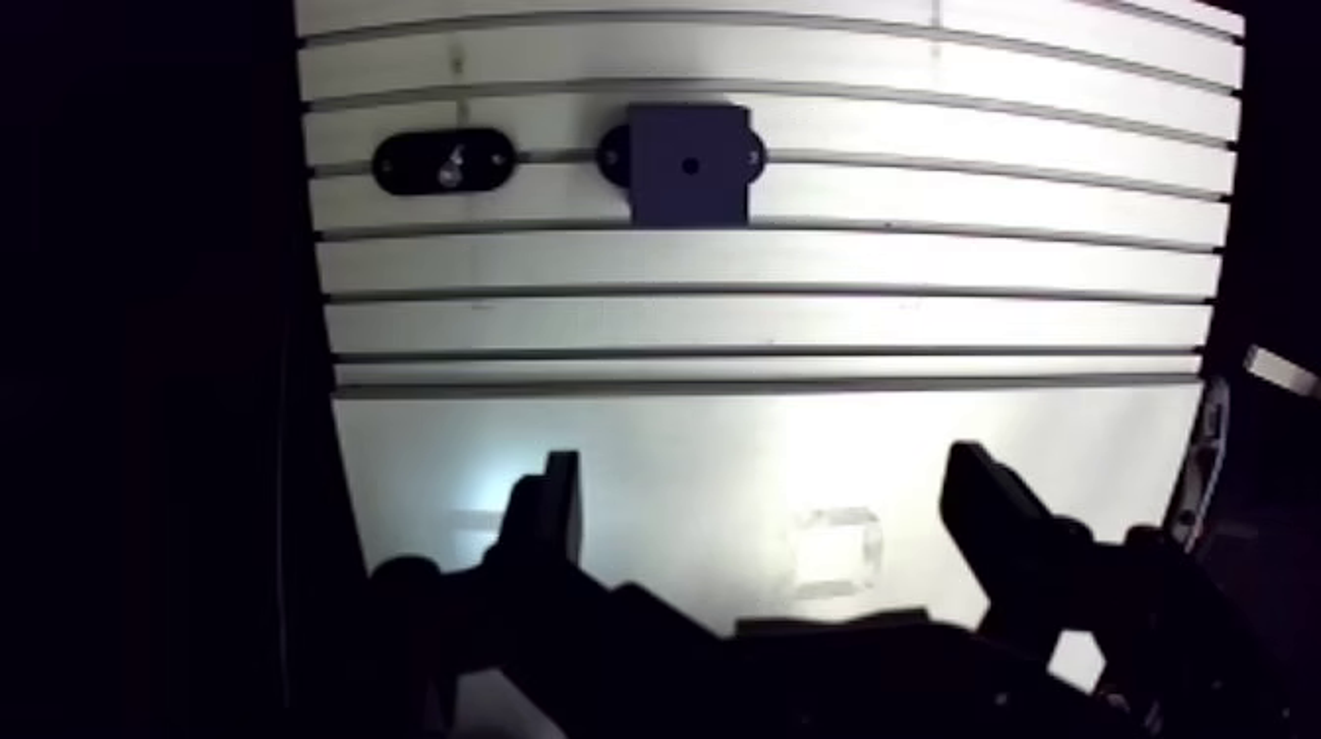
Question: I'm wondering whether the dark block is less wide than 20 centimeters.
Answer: yes

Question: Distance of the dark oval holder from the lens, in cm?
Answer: 50.0 centimeters

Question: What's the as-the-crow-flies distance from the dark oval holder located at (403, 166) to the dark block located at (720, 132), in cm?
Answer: 22.2 centimeters

